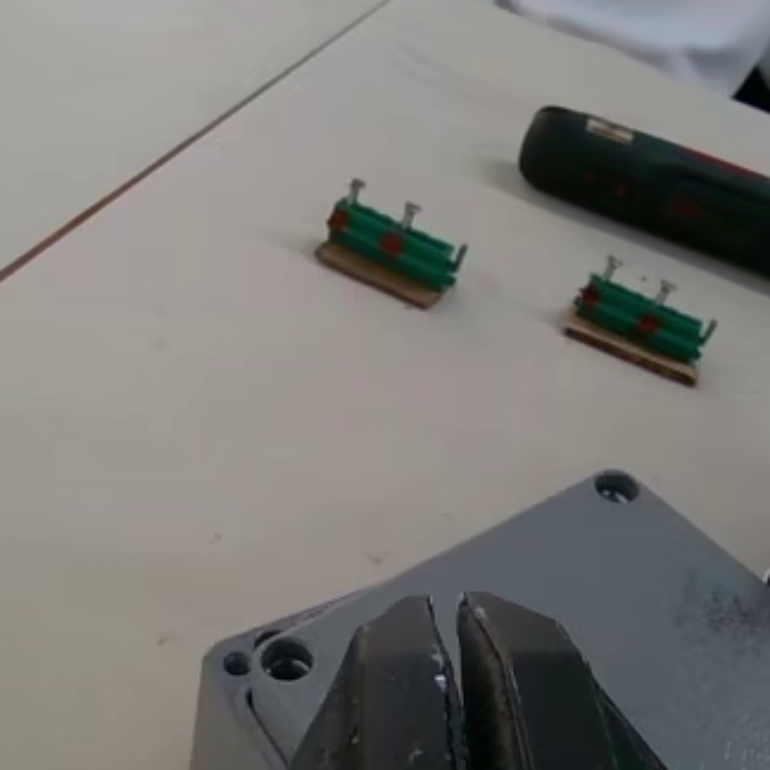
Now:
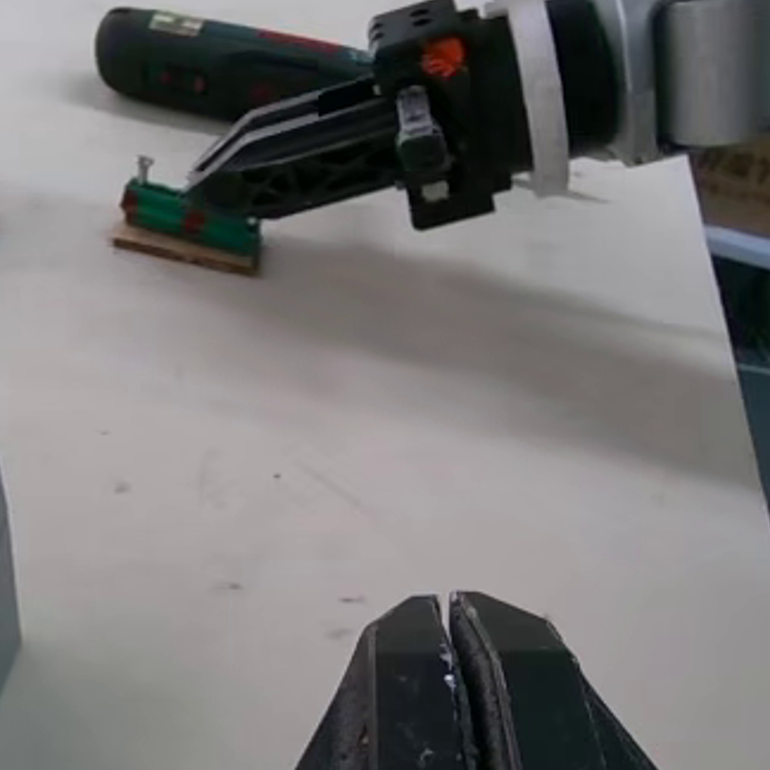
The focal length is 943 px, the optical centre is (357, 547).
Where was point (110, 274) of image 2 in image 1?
[565, 362]
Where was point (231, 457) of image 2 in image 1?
hidden
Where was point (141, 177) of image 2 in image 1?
[605, 274]
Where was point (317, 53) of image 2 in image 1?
[740, 178]
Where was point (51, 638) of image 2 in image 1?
hidden
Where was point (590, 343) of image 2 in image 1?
out of view
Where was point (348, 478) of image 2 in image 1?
out of view
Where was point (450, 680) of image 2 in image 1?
on the gripper
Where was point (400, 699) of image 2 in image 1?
on the gripper
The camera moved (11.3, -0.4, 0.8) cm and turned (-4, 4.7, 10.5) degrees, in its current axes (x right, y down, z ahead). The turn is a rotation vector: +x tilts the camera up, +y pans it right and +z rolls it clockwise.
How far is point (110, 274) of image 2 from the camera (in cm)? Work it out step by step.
Same point in image 1: (565, 362)
Lens distortion: small
With the camera's turn undone = (565, 362) rotated by (4, -4.7, -10.5) degrees = (445, 268)
Parallax in x = 445 - 110 = 335 px
Pixels from centre = 445 - 357 = 88 px
Depth = (focal length * move right - pixels from centre * move ahead) / parallax = (943 * 11.3 - 88 * 0.8) / 335 = (10655.9 - 70.4) / 335 = 10585.5 / 335 = 31.6 cm
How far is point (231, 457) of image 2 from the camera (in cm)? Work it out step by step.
Same point in image 1: hidden, so can't triangulate
Depth ≈ 26.3 cm
